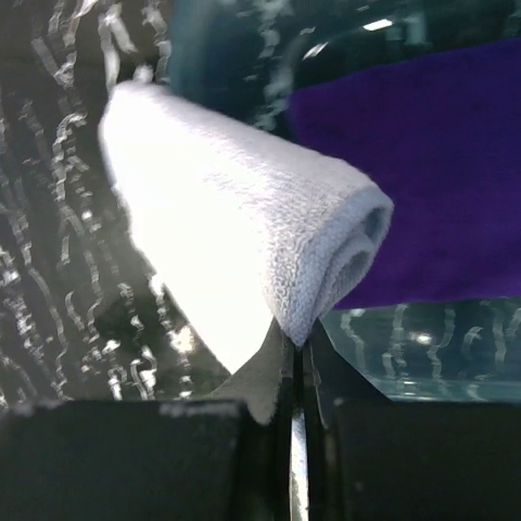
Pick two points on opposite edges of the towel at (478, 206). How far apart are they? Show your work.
Physical size ≈ 14.4 cm
Endpoints: (466, 49), (486, 297)
Size in pixels = √((486 − 466)² + (297 − 49)²) = 249 px
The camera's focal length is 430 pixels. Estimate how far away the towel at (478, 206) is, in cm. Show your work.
Depth = focal length × physical size ÷ size in pixels = 430 × 14.4 ÷ 249 = 24.9 cm
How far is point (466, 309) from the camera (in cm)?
29.6
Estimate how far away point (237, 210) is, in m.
0.145
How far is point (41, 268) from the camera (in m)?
0.412
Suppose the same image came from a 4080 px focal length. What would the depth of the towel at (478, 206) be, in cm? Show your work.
Depth = focal length × physical size ÷ size in pixels = 4080 × 14.4 ÷ 249 = 236.0 cm
